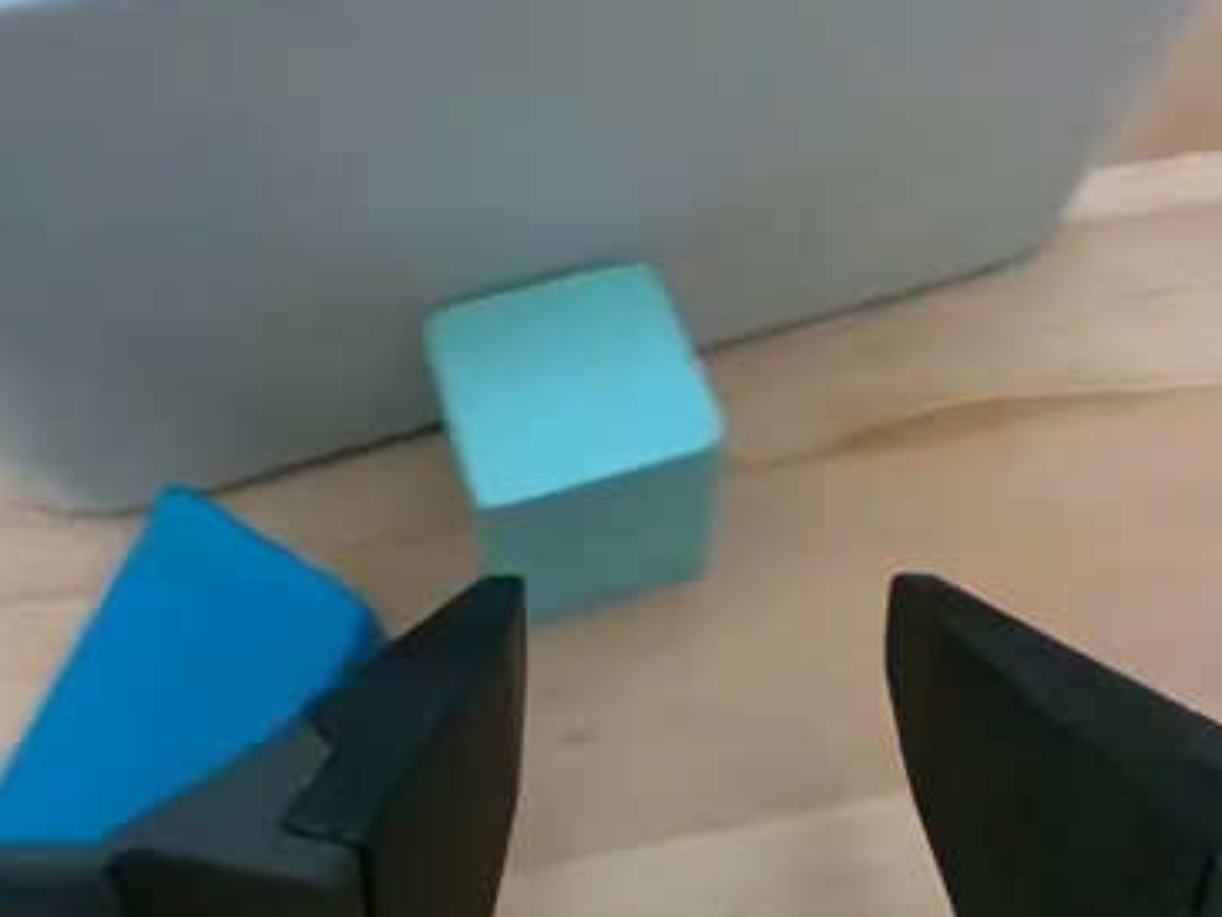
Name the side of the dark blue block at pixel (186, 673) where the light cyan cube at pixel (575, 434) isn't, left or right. left
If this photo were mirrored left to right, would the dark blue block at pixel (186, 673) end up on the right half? yes
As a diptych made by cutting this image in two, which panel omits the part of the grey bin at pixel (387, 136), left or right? right
